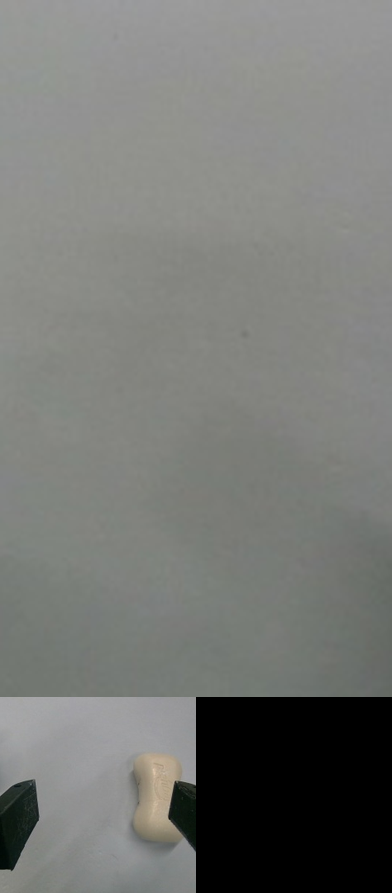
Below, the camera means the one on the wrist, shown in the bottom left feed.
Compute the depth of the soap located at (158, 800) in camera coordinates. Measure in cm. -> Roughly 17 centimetres from the viewpoint.
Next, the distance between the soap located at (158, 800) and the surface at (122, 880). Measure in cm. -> About 8 centimetres, straight-line.
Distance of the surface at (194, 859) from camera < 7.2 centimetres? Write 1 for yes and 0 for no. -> 0
